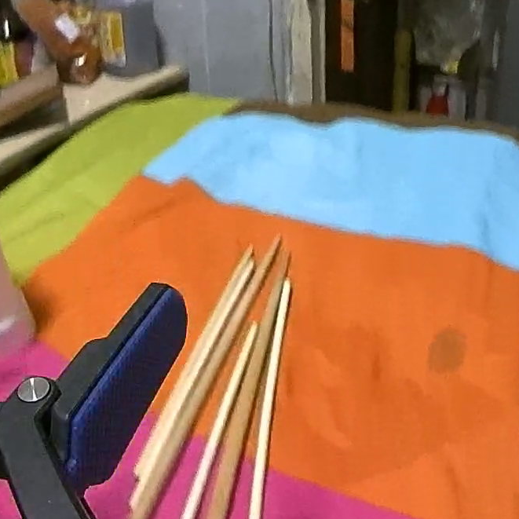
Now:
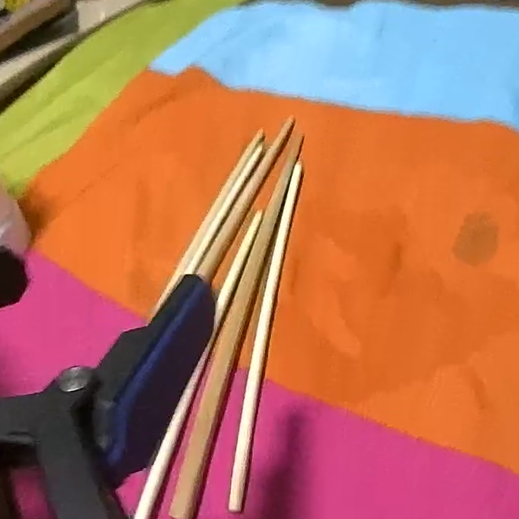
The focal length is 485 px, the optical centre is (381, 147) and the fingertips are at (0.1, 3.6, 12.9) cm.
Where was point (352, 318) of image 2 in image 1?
[341, 418]
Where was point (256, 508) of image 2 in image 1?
out of view
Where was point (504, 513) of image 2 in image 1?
out of view
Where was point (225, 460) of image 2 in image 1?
out of view
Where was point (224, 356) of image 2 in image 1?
[232, 448]
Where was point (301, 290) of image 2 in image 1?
[295, 394]
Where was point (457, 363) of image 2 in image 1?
[434, 454]
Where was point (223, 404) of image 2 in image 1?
[234, 487]
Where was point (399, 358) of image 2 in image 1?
[384, 451]
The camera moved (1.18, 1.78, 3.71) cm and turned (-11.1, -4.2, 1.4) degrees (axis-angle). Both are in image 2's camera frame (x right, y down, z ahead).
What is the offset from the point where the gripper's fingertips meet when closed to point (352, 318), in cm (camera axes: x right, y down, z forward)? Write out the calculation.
In image 1: (341, 418)
Lens distortion: too large to triangulate
Depth by eye ≈ 19.3 cm
Right of the camera ≈ -1.2 cm
Down from the camera ≈ 7.1 cm
Offset = (right, down, depth) − fingertips = (-1.2, 7.1, 19.3) − (0.1, 3.6, 12.9) = (-1.3, 3.5, 6.4) cm
Would the fingertips close on that exact spot? no
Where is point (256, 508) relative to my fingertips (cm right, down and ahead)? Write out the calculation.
In image 1: out of view, so can't triangulate
Depth by eye ≈ 12.2 cm
Right of the camera ≈ -4.1 cm
Down from the camera ≈ 11.8 cm
Offset = (right, down, depth) − fingertips = (-4.1, 11.8, 12.2) − (0.1, 3.6, 12.9) = (-4.2, 8.2, -0.7) cm
Would the fingertips close on that exact spot? no
